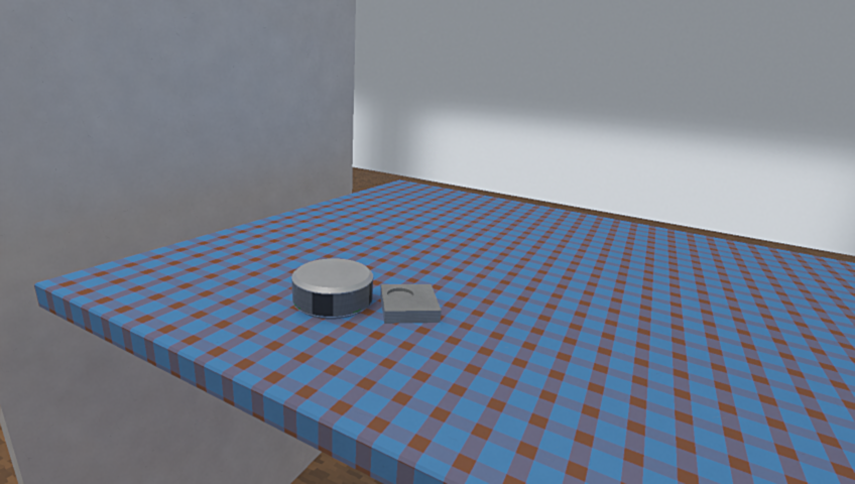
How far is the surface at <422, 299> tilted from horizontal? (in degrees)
0
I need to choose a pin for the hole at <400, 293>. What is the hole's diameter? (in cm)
3
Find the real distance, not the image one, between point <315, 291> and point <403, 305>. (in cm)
9
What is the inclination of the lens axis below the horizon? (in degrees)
19
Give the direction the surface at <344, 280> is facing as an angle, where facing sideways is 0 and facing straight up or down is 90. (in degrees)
90
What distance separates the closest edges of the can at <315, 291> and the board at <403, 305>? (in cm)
1
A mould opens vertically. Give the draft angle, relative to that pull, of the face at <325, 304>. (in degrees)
0
